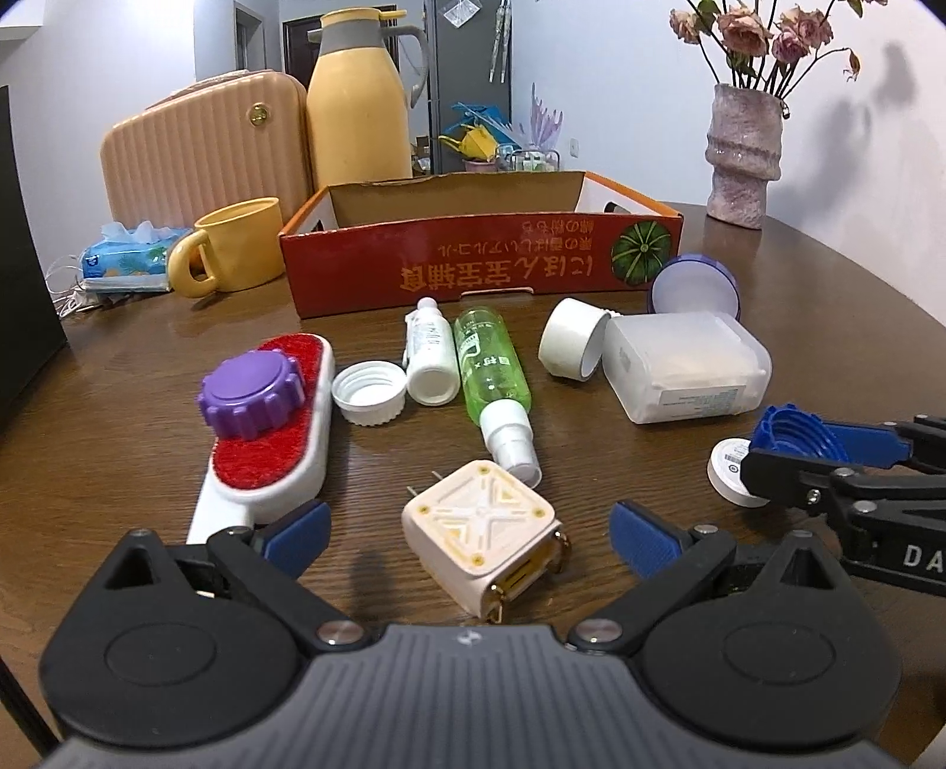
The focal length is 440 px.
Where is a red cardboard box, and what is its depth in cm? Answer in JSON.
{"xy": [362, 246], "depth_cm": 30.4}
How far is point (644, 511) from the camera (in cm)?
12.5
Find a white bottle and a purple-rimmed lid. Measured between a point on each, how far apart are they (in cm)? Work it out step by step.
White bottle: pixel (431, 364), depth ≈ 22.8 cm
Purple-rimmed lid: pixel (251, 396), depth ≈ 17.8 cm
Difference across the image ≈ 7.8 cm
Depth difference = 22.8 − 17.8 = 5.0 cm
Straight-line distance = √(difference across the image² + depth difference²) = √(7.8² + 5.0²) = 9.3 cm
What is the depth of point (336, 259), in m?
0.307
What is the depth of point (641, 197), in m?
0.382
